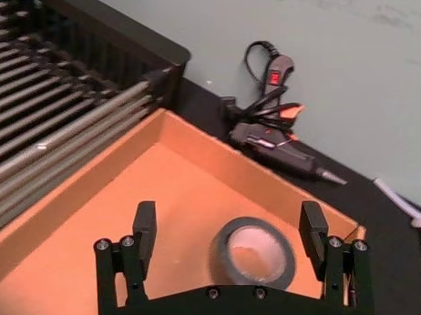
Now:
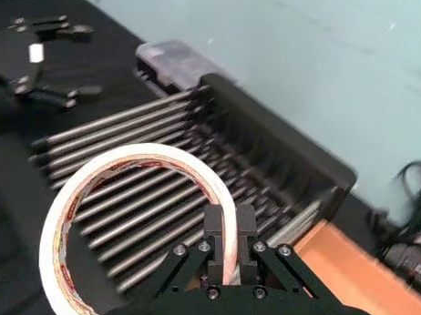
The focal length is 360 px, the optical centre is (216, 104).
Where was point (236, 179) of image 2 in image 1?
[72, 84]
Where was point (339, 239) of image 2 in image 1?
[179, 124]
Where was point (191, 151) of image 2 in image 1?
[18, 61]
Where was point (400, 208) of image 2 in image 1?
[249, 96]
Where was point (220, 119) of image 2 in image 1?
[48, 22]
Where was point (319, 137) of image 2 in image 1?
[167, 36]
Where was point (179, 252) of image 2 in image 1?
on the gripper
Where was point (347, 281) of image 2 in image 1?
[193, 165]
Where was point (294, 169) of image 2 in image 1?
[129, 60]
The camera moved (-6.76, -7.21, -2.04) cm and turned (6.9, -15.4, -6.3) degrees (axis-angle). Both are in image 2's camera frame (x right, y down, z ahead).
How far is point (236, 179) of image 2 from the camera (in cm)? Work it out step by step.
Match in image 1: (72, 84)
Lens distortion: small
Without the rotation = (72, 84) rotated by (-6.9, 15.4, 6.3) degrees = (176, 118)
Disparity in y = 118 - 179 = -61 px
Pixels from centre = 118 - 104 = 14 px
Depth = (focal length × move down - pixels from centre × move ahead) / disparity = (360 × (-7.21) - 14 × (-2.04)) / (-61) = (-2595.6 - (-28.56)) / (-61) = -2567.04 / (-61) = 42.1 cm
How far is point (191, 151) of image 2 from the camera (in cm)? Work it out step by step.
Match in image 1: (18, 61)
Lens distortion: small
Without the rotation = (18, 61) rotated by (-6.9, 15.4, 6.3) degrees = (134, 93)
Disparity in y = 93 - 151 = -58 px
Pixels from centre = 93 - 104 = -11 px
Depth = (focal length × move down - pixels from centre × move ahead) / disparity = (360 × (-7.21) - (-11) × (-2.04)) / (-58) = (-2595.6 - 22.44) / (-58) = -2618.04 / (-58) = 45.1 cm
